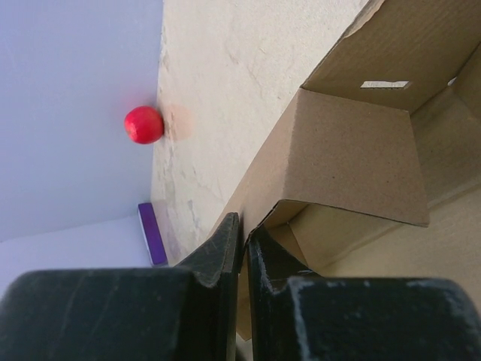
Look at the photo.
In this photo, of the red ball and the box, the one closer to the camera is the box.
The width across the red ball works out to 0.07 m.
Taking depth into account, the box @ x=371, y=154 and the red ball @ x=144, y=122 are 0.55 m apart.
